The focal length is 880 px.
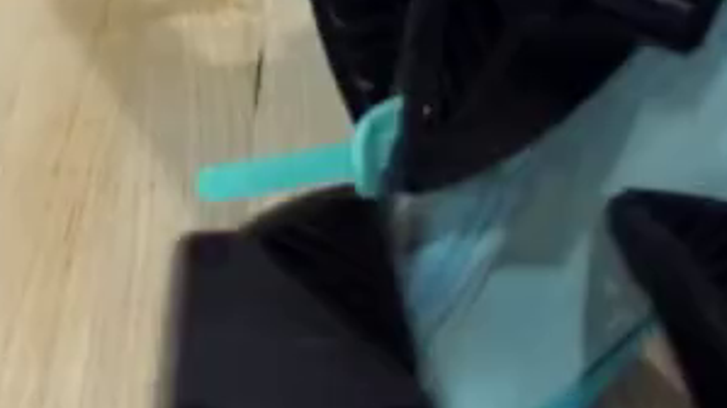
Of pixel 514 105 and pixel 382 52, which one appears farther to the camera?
pixel 382 52

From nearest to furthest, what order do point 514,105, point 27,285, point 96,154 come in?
point 514,105
point 27,285
point 96,154

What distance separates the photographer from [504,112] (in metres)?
0.14

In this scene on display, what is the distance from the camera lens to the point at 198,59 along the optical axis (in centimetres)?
33.4

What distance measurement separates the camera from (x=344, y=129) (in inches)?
12.41

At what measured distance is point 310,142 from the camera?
0.31 metres

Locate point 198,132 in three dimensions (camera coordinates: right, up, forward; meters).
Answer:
(-0.060, 0.026, 0.317)

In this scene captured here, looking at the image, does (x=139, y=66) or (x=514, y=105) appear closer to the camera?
(x=514, y=105)

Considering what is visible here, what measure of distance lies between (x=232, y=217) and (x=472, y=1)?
0.583 feet

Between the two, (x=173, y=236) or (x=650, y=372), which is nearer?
(x=650, y=372)

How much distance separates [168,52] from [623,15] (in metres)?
0.24

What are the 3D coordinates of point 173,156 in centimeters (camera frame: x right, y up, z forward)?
(-6.8, 1.7, 31.2)

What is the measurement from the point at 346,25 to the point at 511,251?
6.7 centimetres

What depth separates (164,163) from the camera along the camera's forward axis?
310mm

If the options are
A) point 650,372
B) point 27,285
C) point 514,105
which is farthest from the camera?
point 27,285

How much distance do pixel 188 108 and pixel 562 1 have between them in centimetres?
22.5

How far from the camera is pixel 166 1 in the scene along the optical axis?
0.35 m

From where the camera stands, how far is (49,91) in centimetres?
32.8

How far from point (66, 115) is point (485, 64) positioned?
0.23 m

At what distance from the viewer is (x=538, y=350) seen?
227 mm

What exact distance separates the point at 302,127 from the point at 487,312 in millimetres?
128

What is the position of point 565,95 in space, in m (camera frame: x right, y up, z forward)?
(0.031, 0.017, 0.138)

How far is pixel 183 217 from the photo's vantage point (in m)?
0.30
